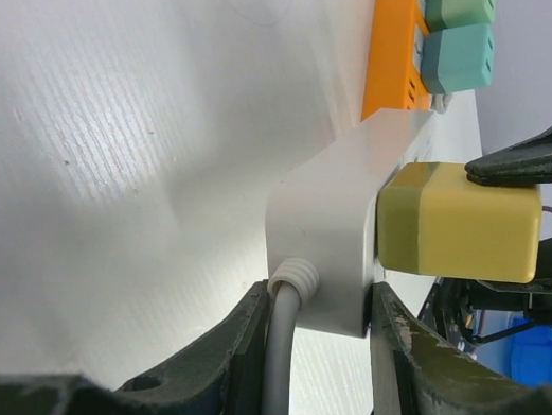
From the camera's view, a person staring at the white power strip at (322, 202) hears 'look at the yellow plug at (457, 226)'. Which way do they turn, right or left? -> Right
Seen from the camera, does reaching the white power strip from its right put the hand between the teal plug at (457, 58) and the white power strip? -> Yes
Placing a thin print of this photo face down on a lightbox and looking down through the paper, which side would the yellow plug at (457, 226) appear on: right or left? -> Left
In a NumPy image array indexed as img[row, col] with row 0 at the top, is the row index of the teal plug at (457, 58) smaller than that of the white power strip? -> Yes
